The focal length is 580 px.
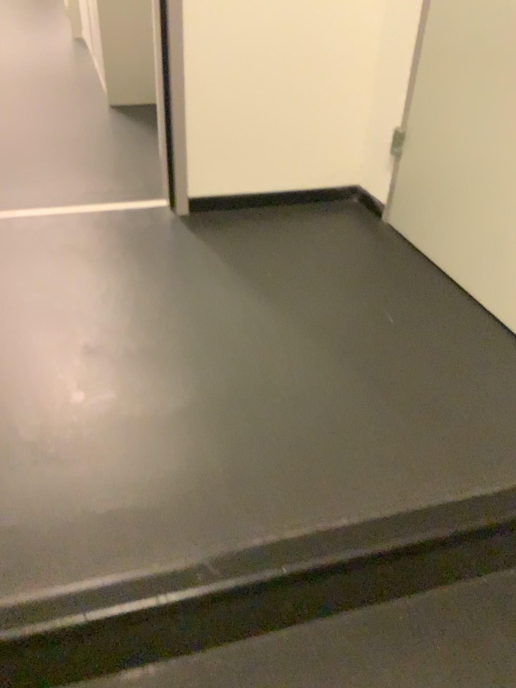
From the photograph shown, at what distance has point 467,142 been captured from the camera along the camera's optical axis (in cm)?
135

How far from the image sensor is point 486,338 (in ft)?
4.30

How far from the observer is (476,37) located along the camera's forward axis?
4.21 feet

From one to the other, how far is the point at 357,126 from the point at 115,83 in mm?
1566

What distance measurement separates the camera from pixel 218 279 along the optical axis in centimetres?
148

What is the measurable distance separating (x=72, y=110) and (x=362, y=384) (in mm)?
2273

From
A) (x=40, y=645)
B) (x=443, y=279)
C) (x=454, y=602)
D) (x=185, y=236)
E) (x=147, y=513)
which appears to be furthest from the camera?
(x=185, y=236)

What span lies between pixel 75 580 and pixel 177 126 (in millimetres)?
1254

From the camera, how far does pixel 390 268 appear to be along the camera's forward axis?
5.13ft

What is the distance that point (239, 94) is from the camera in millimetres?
1641

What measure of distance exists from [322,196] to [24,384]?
3.84 ft

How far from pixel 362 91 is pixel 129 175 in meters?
0.85

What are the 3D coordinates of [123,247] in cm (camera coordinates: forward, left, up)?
(160, 37, 25)

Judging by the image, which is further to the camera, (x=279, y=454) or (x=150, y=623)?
(x=279, y=454)

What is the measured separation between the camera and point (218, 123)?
5.48 feet

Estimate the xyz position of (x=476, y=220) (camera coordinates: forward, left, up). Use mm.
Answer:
(1362, -516, 274)

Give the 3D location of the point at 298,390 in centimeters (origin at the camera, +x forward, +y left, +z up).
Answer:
(113, -8, -10)

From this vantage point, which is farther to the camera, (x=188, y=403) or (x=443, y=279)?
(x=443, y=279)

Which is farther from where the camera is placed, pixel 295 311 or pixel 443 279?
pixel 443 279

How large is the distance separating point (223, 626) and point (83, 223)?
1.25m

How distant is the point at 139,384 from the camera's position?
1126 mm

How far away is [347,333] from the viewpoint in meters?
1.30

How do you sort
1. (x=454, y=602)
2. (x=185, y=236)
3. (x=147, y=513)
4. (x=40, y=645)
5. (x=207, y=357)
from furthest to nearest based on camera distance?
1. (x=185, y=236)
2. (x=207, y=357)
3. (x=454, y=602)
4. (x=147, y=513)
5. (x=40, y=645)
